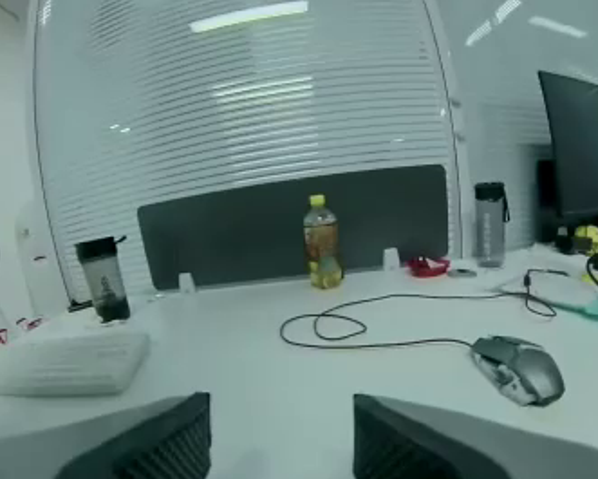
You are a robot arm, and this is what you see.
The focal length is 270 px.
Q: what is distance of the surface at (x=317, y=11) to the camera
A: 635 mm.
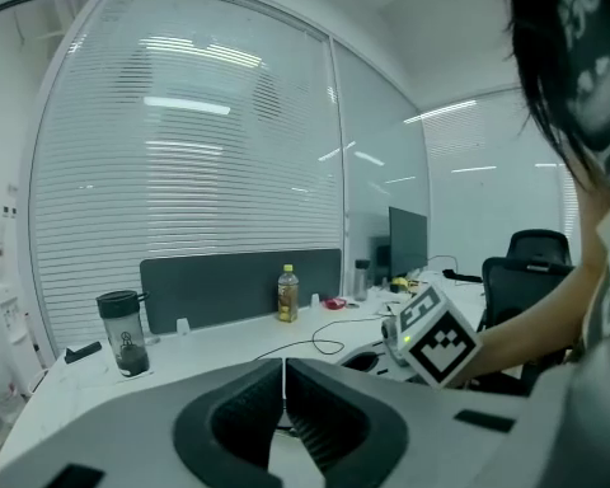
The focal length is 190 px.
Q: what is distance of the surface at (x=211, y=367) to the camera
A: 372 mm.
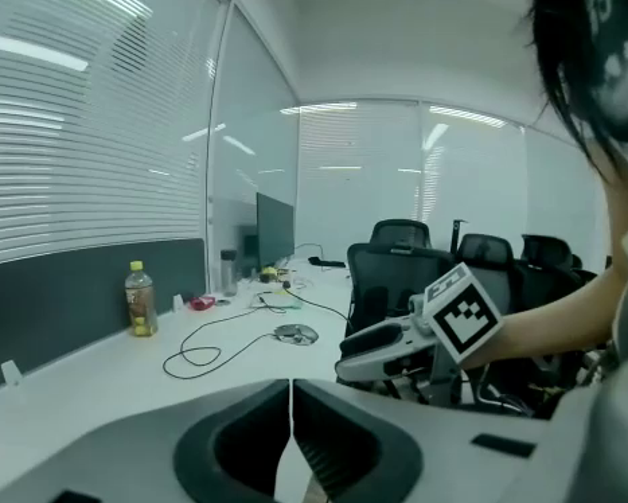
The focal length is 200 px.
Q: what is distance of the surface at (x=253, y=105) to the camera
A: 1112 mm.
